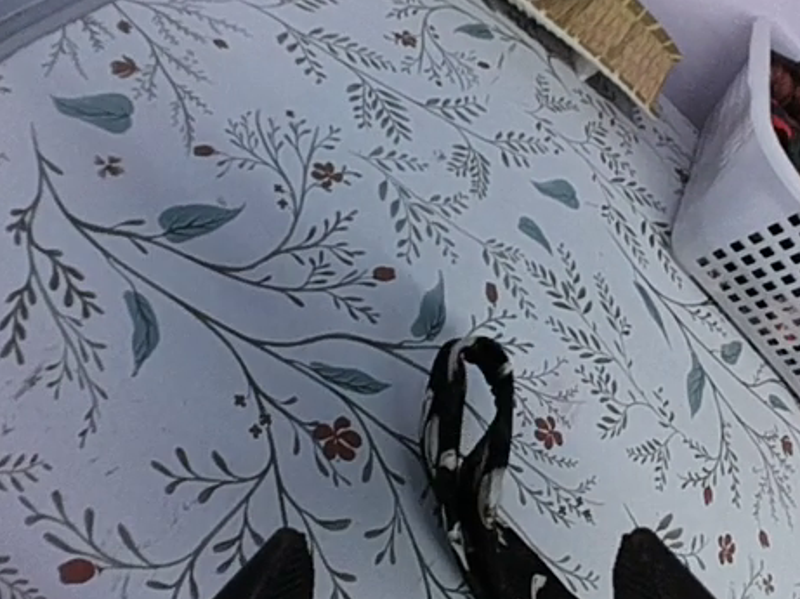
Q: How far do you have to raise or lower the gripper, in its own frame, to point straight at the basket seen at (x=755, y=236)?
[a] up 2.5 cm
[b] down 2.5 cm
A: [b]
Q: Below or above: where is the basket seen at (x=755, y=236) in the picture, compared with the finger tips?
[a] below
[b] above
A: [b]
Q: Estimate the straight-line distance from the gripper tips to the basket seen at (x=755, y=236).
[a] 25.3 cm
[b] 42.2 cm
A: [a]
